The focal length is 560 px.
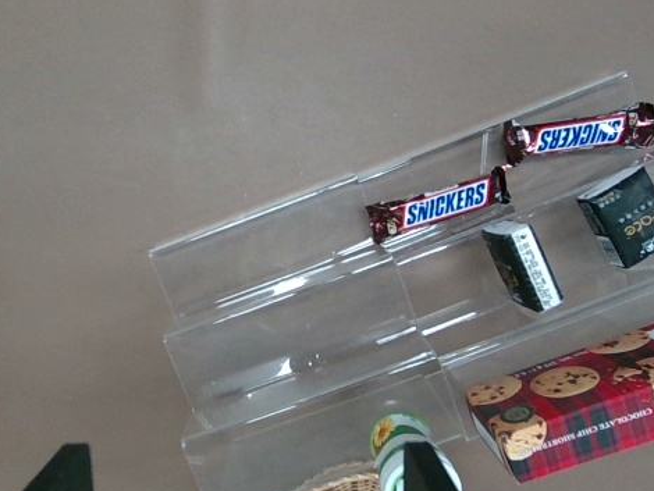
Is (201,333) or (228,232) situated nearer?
(201,333)

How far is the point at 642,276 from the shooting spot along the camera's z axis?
561 millimetres

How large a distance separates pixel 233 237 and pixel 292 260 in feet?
0.22

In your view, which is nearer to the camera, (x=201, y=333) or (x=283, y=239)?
(x=201, y=333)

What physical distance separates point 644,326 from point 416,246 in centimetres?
23.2

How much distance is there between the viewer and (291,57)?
560 millimetres

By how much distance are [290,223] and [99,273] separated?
0.685ft

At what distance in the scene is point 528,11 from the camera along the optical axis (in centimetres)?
57.2

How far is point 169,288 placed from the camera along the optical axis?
0.57m

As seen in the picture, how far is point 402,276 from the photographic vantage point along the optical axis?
58.9 centimetres

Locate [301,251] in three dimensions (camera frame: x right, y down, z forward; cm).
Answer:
(-2.7, 0.6, 57.9)

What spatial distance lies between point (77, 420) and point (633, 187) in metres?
0.59

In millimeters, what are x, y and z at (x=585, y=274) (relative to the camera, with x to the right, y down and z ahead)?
(265, 31, 591)

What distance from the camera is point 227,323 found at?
1.794ft

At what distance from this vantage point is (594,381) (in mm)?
420

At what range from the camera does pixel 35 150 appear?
1.814ft

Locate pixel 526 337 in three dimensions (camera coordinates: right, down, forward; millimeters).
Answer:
(198, 92, 565)

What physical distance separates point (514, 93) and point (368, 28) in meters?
0.16

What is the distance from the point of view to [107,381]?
1.910 feet

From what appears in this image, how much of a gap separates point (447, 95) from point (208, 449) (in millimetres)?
415

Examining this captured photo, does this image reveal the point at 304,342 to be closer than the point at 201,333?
No
